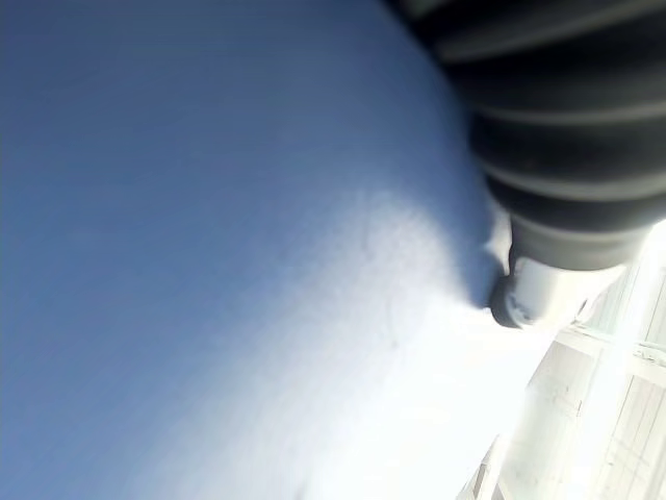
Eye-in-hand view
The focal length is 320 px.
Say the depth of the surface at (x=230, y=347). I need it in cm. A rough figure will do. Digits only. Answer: 7
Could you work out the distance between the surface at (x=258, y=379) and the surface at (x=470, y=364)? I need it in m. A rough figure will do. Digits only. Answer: 0.07
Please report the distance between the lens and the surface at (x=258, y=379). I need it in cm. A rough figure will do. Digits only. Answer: 8
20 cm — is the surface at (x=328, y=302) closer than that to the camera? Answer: Yes.
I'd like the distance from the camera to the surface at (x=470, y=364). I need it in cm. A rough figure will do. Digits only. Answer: 11
